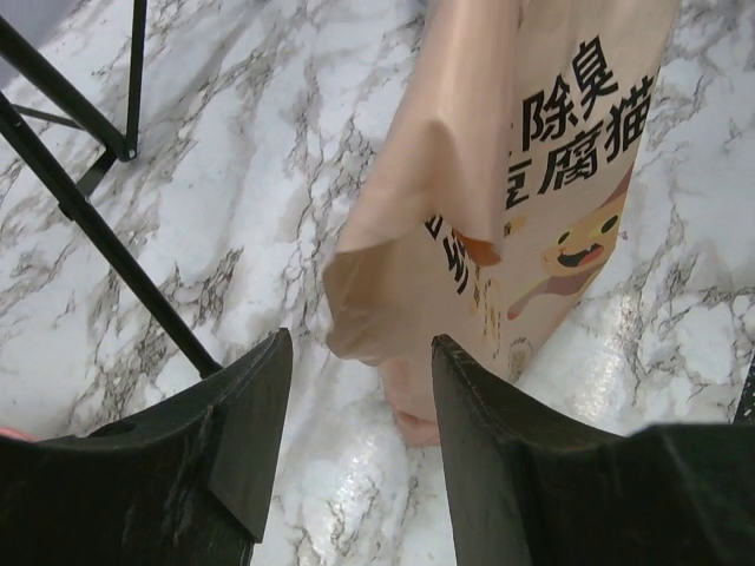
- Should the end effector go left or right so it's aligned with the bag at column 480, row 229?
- Right.
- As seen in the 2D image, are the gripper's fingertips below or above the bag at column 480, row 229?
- Below.
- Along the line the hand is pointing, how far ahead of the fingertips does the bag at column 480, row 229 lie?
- Roughly 25 mm.
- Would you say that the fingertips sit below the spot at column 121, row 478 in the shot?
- No.
